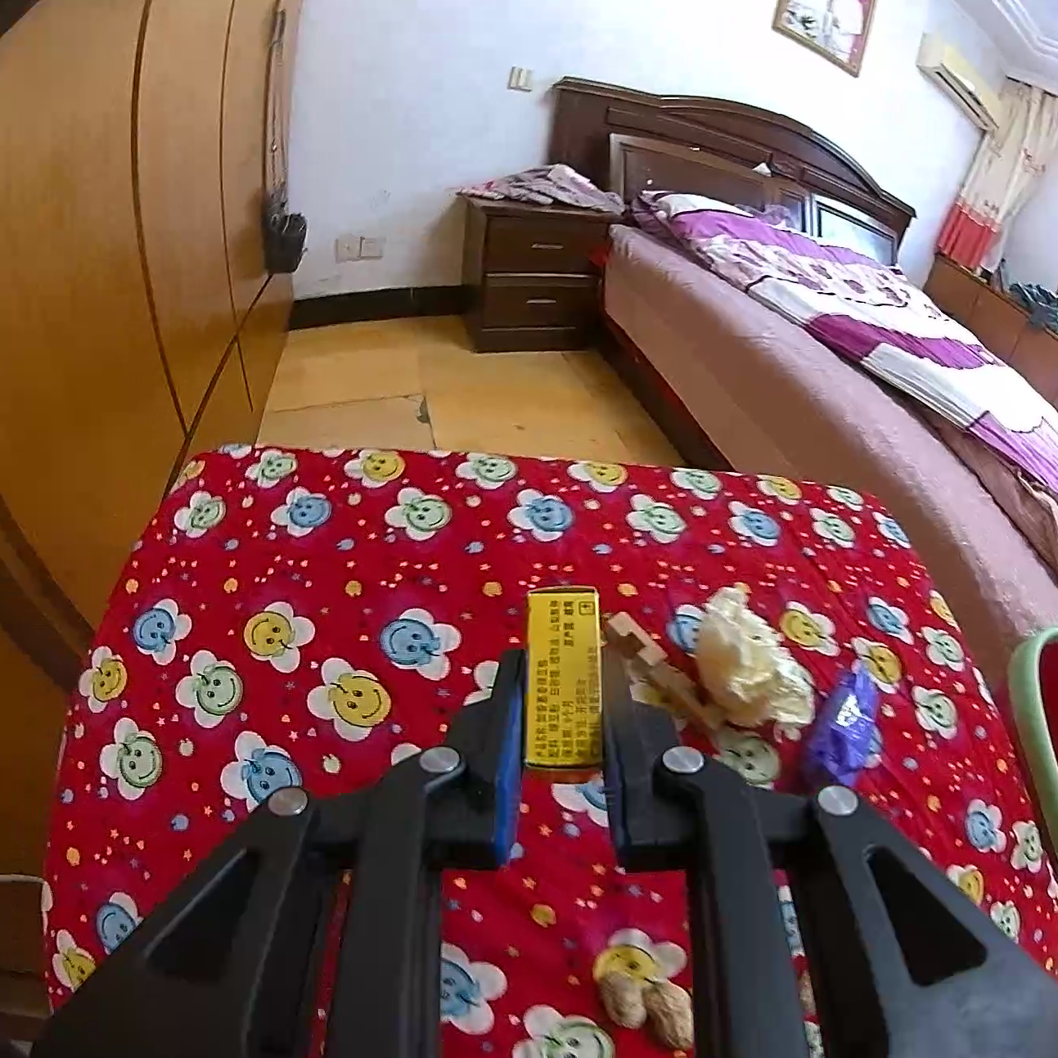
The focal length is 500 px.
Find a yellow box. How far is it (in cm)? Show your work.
Position in the image: (563, 701)
Opposite edges: (528, 682), (600, 682)
Apparent size = 600 − 528 = 72 px
Real size ≈ 1.5 cm
Distance from the camera = focal length × real size / apparent size = 500 × 1.5 / 72 = 10.4 cm
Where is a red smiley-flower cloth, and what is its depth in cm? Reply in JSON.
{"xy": [303, 616], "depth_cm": 22.7}
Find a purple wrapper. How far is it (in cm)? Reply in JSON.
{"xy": [840, 742], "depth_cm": 19.3}
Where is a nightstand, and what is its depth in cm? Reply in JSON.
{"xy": [531, 272], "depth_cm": 143.3}
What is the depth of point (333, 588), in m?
0.242
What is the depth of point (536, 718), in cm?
9.9
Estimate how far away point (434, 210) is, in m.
1.449
